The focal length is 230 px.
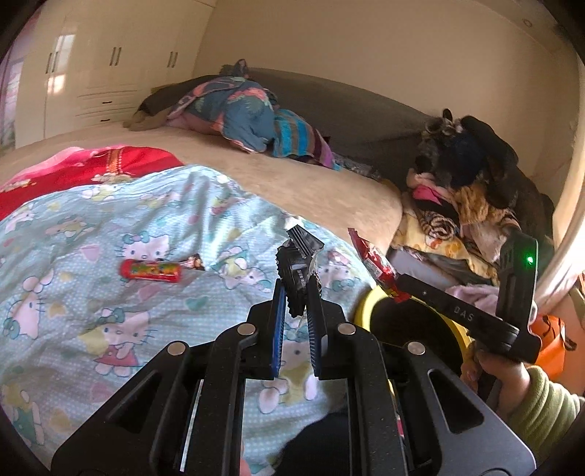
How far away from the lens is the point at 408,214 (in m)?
1.04

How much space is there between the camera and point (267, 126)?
3.532ft

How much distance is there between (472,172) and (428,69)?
3.752 feet

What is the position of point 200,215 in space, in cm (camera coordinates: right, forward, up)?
(-18.6, 42.8, 3.6)

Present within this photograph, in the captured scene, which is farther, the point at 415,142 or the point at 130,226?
the point at 415,142

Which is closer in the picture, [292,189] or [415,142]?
[292,189]

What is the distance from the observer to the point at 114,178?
1.436ft

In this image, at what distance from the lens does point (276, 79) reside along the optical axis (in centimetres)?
165.7

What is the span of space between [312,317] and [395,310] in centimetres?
38.2

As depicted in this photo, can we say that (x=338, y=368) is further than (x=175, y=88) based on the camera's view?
No

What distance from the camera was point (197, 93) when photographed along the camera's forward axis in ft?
3.65

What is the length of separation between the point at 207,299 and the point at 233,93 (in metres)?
1.16

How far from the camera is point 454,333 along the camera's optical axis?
0.33m

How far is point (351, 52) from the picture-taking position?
144.2 centimetres

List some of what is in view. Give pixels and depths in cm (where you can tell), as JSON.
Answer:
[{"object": "crumpled snack packet", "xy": [298, 265], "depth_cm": 11.7}, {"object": "small dark candy", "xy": [193, 261], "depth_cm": 33.8}, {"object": "quilt", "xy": [91, 256]}, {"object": "green sleeve", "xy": [541, 406]}, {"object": "tube", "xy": [150, 270], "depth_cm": 26.7}]

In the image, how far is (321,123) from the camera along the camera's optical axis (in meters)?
1.58

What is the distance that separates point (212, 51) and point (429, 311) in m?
3.24

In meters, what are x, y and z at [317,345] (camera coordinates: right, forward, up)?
(0.009, 0.071, -0.039)
